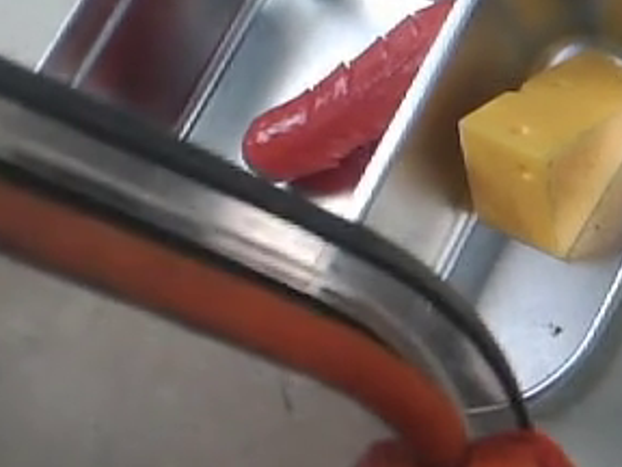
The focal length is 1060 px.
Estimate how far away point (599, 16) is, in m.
0.345
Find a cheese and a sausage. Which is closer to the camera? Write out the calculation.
Cheese: pixel (558, 150), depth ≈ 30.8 cm
Sausage: pixel (342, 111), depth ≈ 35.7 cm
Depths: 30.8 < 35.7
Closer: cheese
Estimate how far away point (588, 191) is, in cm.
32.7
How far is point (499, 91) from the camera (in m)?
0.348
